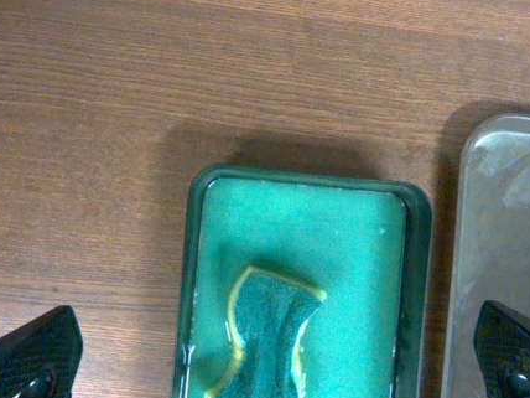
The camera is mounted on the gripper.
Question: Gripper needs to go left or right to reach the small green tray near <412, 215>?
Answer: right

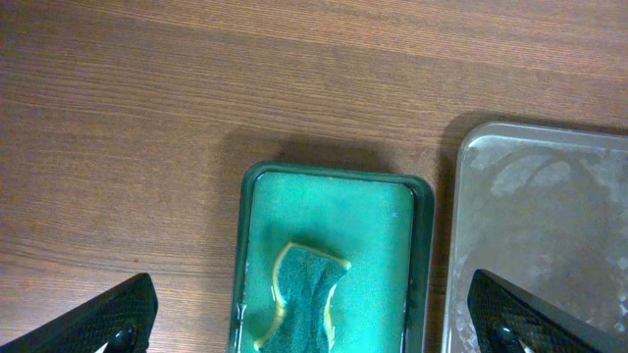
Question: Gripper needs to go left or right to reach the small green tray near <422, 212>?
Answer: right

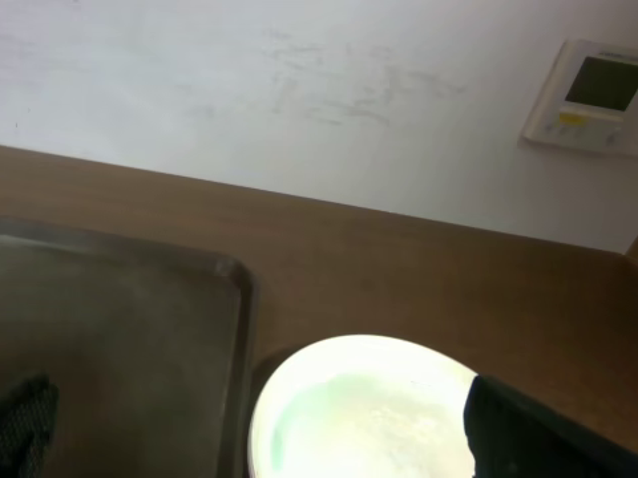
Question: Gripper needs to go left or right to reach the wet tray near <12, 298>?
Answer: left

